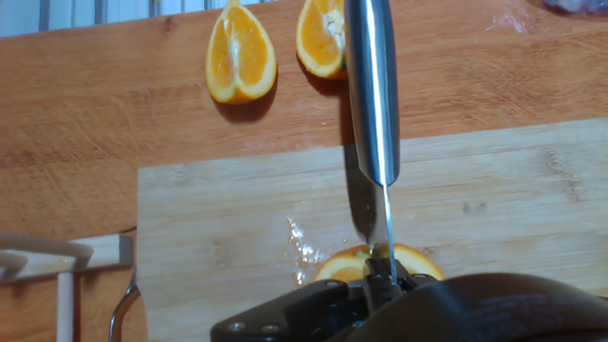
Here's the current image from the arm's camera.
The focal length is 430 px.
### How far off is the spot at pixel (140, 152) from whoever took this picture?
About 12.4 inches.

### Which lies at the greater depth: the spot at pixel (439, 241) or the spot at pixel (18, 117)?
The spot at pixel (18, 117).

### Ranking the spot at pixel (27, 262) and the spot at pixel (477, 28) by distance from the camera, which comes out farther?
The spot at pixel (477, 28).

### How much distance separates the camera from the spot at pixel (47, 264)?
About 10.7 inches.

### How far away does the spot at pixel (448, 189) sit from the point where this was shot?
About 11.0 inches.

